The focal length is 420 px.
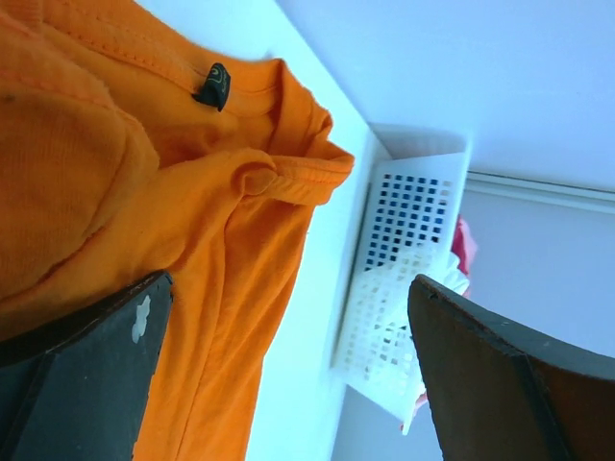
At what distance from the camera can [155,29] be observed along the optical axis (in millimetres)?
125

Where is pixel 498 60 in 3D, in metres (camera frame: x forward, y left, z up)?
(0.238, -0.107, 0.096)

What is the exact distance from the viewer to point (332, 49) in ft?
0.844

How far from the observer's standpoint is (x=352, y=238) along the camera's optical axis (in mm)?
485

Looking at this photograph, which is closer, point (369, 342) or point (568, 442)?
point (568, 442)

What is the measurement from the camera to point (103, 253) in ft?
0.355

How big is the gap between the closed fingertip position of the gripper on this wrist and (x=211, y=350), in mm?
60

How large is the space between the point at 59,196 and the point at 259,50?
5.20 inches

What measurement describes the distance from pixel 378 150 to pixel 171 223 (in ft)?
1.374

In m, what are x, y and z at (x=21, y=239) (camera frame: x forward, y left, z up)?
(0.083, 0.060, -0.002)

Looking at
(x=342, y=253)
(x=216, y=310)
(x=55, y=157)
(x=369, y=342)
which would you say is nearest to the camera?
(x=55, y=157)

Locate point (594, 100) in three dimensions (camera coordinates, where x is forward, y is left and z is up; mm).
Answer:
(279, -187, 85)

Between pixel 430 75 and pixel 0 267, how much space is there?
27.1 cm

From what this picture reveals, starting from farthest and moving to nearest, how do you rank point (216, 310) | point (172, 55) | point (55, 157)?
point (216, 310)
point (172, 55)
point (55, 157)

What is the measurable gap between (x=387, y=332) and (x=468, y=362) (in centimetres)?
40.9

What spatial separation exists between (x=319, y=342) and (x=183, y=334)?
11.61 inches

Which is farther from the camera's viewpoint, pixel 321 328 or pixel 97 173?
pixel 321 328

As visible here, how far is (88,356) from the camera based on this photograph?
8.9cm

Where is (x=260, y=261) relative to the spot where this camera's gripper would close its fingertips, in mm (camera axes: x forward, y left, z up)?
(45, 13, 5)

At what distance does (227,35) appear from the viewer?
16.6cm

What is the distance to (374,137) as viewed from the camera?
0.484 metres

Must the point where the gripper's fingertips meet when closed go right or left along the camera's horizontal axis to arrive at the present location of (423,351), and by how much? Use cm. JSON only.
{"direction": "right", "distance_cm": 4.5}

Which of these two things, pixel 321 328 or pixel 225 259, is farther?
pixel 321 328

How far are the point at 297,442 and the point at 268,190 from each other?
35.8 cm

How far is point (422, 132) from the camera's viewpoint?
455 millimetres

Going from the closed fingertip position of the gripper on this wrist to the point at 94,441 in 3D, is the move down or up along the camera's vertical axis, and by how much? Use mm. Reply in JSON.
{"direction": "down", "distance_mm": 30}

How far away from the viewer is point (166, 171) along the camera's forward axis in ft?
0.423
